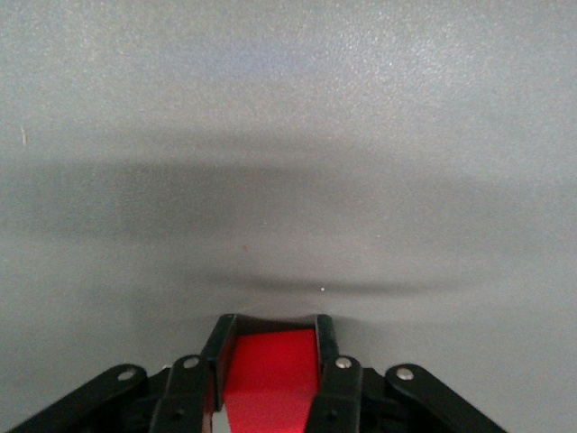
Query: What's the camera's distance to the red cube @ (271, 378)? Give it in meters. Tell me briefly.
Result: Looks like 0.129 meters.
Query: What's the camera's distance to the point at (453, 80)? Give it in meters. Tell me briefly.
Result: Looks like 0.130 meters.
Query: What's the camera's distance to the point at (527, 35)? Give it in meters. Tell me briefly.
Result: Looks like 0.127 meters.
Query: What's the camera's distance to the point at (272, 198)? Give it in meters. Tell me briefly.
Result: Looks like 0.140 meters.
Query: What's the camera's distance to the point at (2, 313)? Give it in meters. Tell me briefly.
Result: Looks like 0.150 meters.
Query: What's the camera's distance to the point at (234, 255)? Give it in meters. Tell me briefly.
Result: Looks like 0.146 meters.
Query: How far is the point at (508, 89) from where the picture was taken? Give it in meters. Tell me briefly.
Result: Roughly 0.131 meters.
